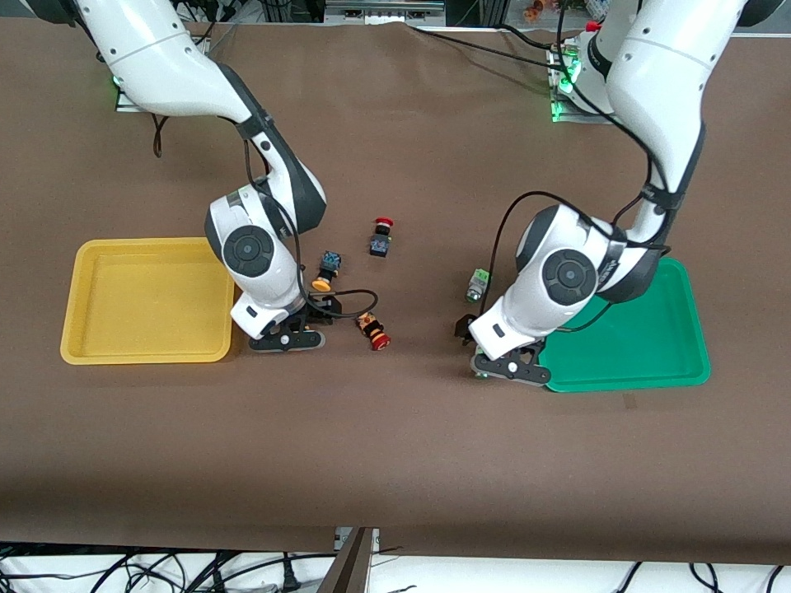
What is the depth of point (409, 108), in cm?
124.6
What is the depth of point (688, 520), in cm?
97.3
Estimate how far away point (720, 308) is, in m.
1.100
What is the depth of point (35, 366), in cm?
106.3
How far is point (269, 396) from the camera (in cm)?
104.4
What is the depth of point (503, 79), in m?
1.279
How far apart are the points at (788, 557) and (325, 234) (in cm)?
105.0
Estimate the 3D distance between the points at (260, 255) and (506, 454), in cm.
61.1
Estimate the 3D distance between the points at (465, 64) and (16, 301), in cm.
112.5
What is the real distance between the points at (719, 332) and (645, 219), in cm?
53.5
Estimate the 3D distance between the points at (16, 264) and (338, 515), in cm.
84.4
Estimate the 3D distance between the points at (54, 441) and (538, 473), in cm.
90.8
